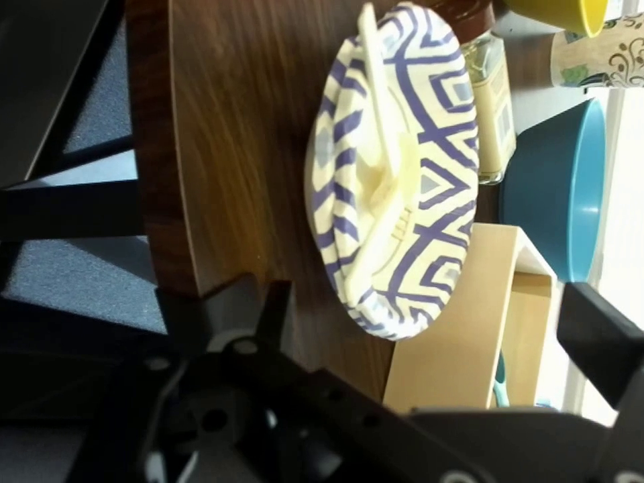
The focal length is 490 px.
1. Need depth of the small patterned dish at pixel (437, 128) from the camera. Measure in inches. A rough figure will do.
10 inches.
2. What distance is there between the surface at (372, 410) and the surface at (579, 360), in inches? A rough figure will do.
4 inches.
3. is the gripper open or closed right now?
it's open
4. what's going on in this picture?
a sideways view of a dark wooden table with a purple and white patterned plate holding pale utensils, next to a jar, a blue container and a light wooden box, with a black gripper in front.
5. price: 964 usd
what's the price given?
the price is 964 usd.
